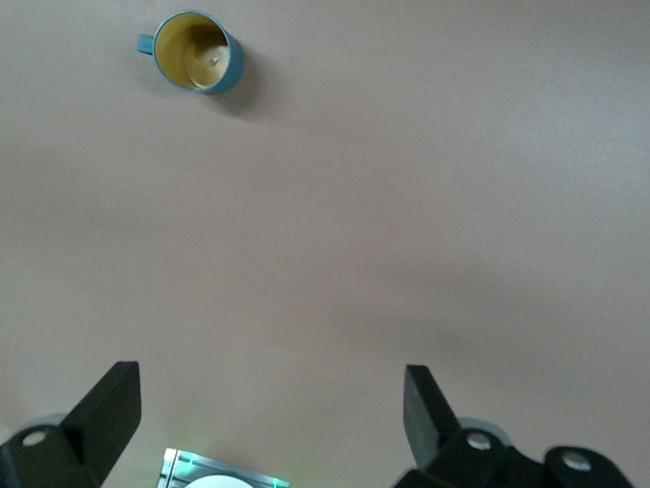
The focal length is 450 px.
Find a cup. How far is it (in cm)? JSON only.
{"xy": [195, 51], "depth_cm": 54.6}
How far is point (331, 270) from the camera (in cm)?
59.4
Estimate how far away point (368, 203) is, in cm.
57.4
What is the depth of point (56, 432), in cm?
11.0
